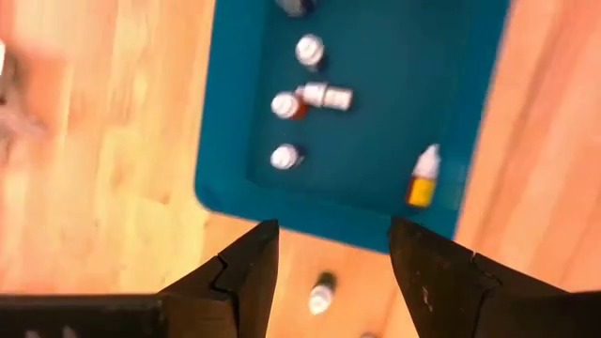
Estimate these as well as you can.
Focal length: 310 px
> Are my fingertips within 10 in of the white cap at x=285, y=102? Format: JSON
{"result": true}
